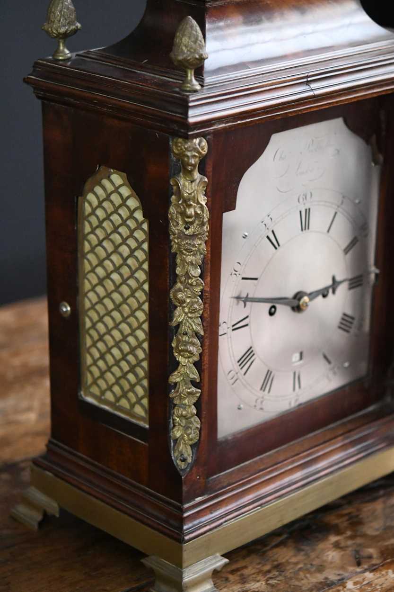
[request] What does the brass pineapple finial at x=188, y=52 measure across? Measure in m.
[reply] 0.03
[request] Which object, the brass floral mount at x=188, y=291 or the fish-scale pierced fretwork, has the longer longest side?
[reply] brass floral mount
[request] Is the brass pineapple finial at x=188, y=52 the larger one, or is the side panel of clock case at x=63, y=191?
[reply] side panel of clock case
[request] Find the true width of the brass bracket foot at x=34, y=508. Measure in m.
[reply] 0.04
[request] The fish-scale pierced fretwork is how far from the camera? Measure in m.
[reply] 1.41
